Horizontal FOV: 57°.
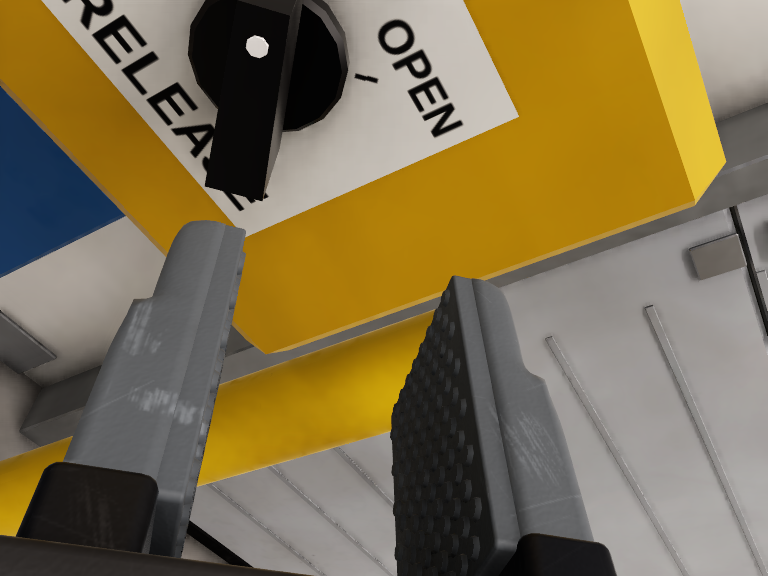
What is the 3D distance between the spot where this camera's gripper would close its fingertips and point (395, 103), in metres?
0.06

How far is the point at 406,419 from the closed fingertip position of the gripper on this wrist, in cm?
2.2

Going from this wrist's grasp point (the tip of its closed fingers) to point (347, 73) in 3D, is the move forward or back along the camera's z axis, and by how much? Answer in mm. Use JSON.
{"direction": "forward", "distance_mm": 26}

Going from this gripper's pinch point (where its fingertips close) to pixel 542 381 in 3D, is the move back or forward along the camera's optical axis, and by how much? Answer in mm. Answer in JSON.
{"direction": "back", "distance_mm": 24}

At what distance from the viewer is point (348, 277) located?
19.9cm

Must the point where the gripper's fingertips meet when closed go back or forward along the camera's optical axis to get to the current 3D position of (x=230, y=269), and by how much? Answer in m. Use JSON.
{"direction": "back", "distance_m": 0.024}

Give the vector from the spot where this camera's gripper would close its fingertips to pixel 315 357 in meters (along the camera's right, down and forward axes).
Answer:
(-0.057, 0.061, 0.577)

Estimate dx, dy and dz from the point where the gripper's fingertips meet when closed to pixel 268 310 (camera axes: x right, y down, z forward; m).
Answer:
(-0.023, -0.001, 0.079)

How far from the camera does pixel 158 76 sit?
0.16 metres

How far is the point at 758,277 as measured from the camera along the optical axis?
0.94m

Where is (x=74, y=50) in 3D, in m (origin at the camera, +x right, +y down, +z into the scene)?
(-0.069, -0.053, 0.158)

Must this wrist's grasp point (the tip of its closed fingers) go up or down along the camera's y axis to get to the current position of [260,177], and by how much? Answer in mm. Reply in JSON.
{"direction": "up", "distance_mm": 30}

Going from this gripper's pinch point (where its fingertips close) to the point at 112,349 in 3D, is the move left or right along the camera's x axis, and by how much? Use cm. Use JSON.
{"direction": "left", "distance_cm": 2.3}

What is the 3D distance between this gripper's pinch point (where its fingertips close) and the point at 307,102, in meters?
0.06

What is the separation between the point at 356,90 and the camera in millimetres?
160

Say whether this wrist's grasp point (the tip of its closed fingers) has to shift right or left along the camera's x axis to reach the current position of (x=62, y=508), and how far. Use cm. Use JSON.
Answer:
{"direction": "left", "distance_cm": 2.1}

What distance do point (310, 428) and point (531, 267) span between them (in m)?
0.39

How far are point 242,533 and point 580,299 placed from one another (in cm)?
92.2

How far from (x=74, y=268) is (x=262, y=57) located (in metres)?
1.09

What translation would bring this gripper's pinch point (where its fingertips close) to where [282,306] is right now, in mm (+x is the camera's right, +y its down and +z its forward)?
(-19, -3, 77)
